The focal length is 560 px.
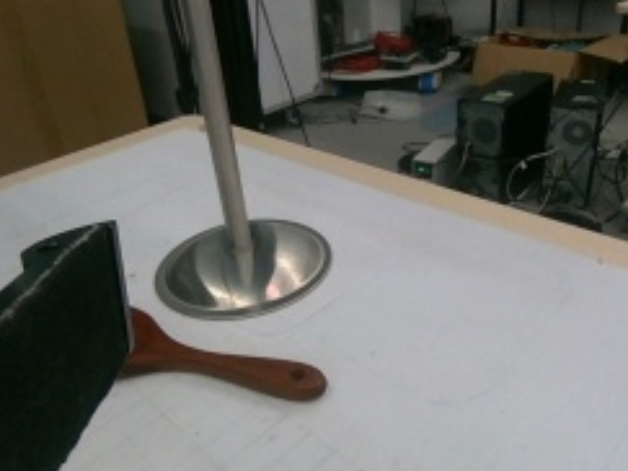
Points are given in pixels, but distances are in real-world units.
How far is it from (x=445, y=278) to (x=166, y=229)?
0.901 ft

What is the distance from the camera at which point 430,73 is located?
3.07 meters

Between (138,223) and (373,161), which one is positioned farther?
(373,161)

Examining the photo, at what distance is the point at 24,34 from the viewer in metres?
1.82

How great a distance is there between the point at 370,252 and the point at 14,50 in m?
1.79

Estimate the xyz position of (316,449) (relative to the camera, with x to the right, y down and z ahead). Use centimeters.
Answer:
(0.2, 11.6, 30.8)

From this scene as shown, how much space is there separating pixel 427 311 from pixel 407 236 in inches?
4.18

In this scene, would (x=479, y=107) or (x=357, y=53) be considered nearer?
(x=479, y=107)

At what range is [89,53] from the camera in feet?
6.46

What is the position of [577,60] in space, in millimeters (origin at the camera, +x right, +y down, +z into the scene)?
(1147, -759, 2372)

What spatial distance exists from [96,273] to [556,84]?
266.7 centimetres

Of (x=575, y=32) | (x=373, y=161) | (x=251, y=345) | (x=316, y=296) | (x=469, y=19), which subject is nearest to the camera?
(x=251, y=345)

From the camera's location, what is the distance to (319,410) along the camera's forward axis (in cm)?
33.2

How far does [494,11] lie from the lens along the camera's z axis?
10.207 feet

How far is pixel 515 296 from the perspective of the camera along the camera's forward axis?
15.90 inches

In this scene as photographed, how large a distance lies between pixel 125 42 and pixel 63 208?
162.2 cm

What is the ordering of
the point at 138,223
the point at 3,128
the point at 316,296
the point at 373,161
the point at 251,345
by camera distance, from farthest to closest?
the point at 373,161 > the point at 3,128 > the point at 138,223 > the point at 316,296 > the point at 251,345

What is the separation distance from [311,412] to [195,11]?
0.27 m

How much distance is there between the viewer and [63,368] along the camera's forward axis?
0.07 meters

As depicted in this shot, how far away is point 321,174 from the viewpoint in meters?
0.63

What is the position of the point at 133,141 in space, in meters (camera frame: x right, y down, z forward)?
(-0.260, -0.137, 0.817)

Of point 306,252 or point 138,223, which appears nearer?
point 306,252

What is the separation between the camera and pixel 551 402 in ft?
1.04
